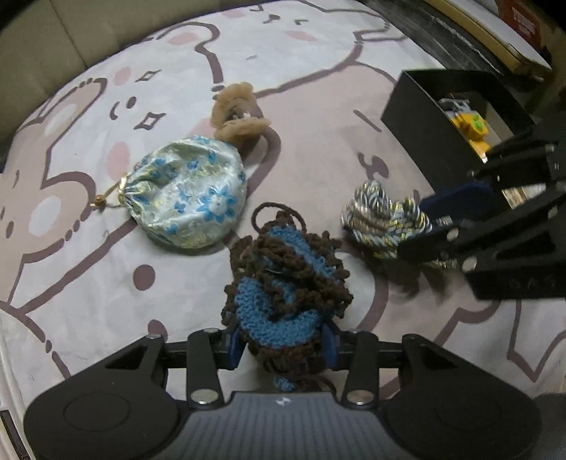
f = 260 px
Input: Less than 40 centimetres from the camera: is that where pixel (x=457, y=101) is?
Output: Yes
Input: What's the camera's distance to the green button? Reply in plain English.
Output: I can't spot any green button.
Input: How far away does pixel (x=373, y=128) sit from the point where this was shot? Reply in plain English.
Output: Around 22.9 centimetres.
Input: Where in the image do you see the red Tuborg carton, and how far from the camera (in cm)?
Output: The camera can't see the red Tuborg carton from here.
Input: Give a pixel on the knitted blue-brown pouch, and its distance along the optical axis in cm.
Output: (x=286, y=283), 11.8 centimetres
